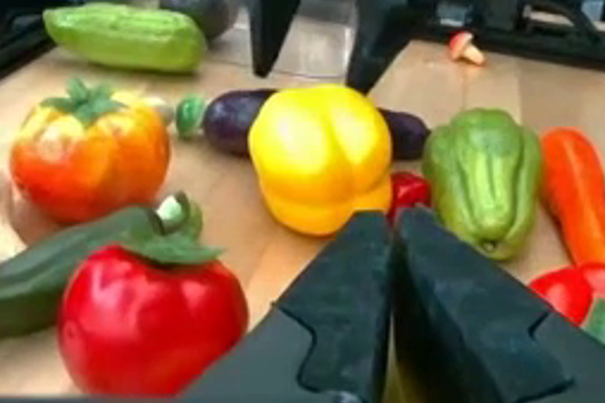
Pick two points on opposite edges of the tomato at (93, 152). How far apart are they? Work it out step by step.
Real span ~ 8.0 cm
Edge pixels: (10, 152), (167, 152)
Apparent span = 167 - 10 = 157 px
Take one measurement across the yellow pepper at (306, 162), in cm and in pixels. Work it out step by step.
Real span ~ 7.4 cm
Edge pixels: (259, 176), (389, 138)
Apparent span = sqrt((389 - 259)**2 + (176 - 138)**2) = 135 px
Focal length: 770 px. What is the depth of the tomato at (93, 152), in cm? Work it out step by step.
Depth = focal length * real span / apparent span = 770 * 8.0 / 157 = 39.2 cm
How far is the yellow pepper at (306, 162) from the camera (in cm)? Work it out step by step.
Depth = focal length * real span / apparent span = 770 * 7.4 / 135 = 42.2 cm
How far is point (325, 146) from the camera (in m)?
0.405
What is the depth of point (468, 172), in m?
0.431
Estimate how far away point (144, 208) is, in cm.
37.1
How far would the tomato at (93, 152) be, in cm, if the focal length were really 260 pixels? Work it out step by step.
Depth = focal length * real span / apparent span = 260 * 8.0 / 157 = 13.2 cm
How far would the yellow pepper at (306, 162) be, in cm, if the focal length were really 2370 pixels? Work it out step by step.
Depth = focal length * real span / apparent span = 2370 * 7.4 / 135 = 129.9 cm
